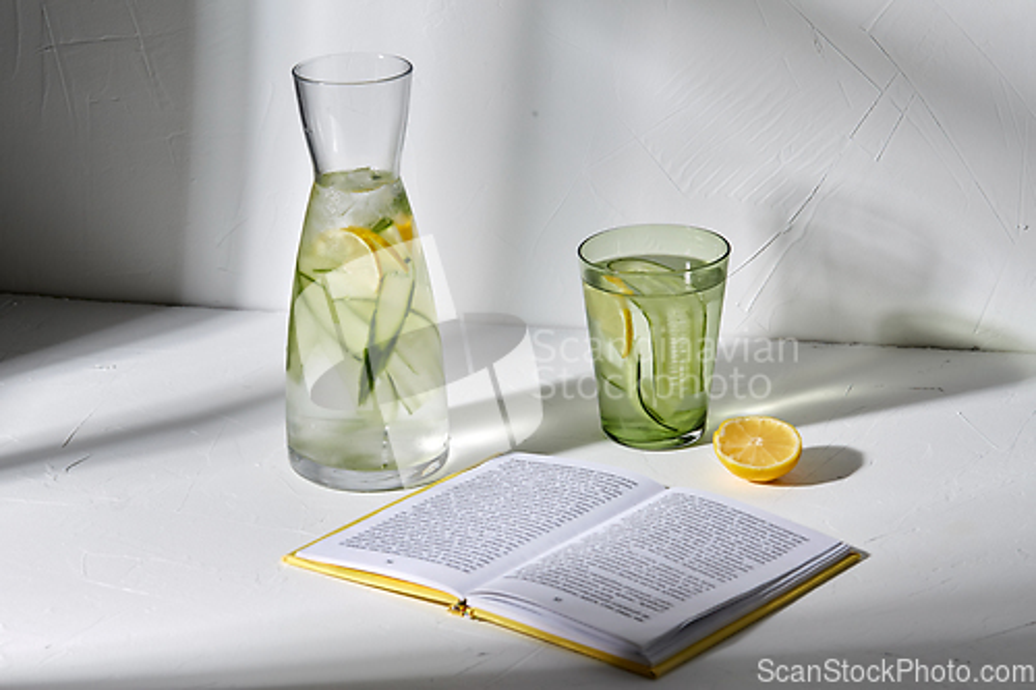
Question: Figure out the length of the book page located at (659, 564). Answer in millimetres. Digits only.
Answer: 198

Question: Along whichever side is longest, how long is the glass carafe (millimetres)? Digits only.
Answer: 255

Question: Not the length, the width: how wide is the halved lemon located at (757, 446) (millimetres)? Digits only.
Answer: 53

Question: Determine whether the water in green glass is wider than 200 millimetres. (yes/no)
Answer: No

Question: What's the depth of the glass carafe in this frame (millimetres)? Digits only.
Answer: 1041

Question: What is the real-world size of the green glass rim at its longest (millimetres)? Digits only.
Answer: 93

